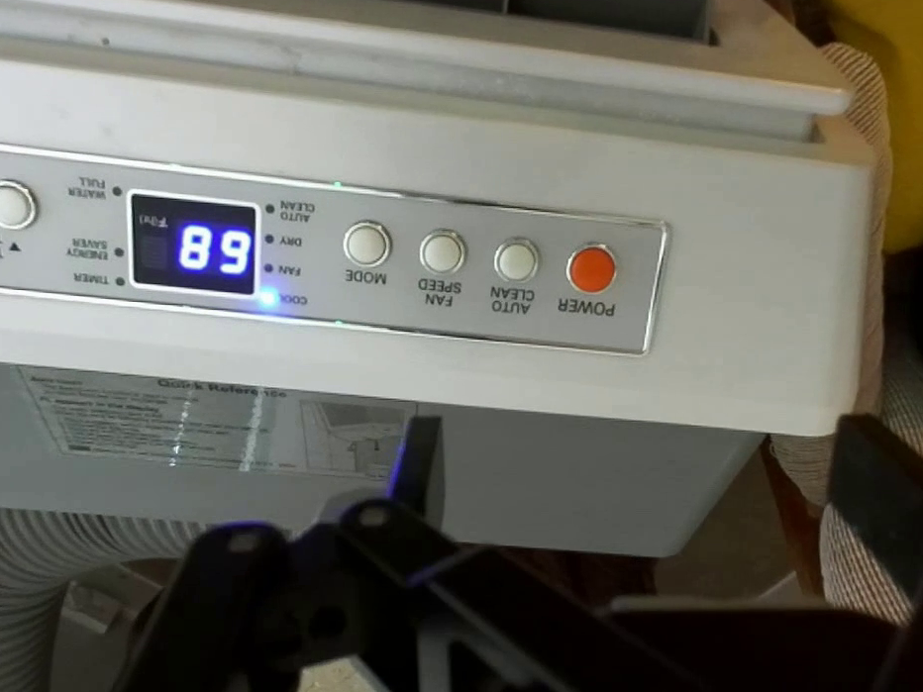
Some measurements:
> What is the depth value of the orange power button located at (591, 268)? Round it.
10 inches.
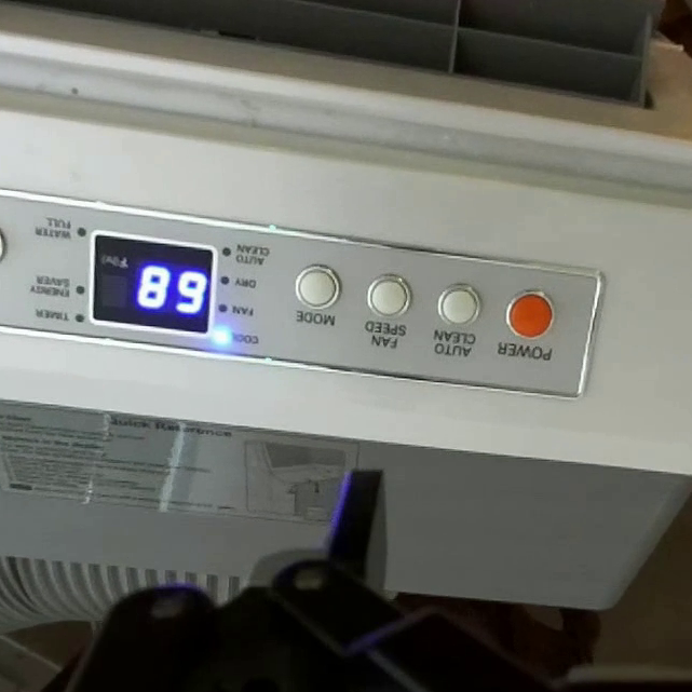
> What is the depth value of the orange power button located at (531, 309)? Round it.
11 inches.
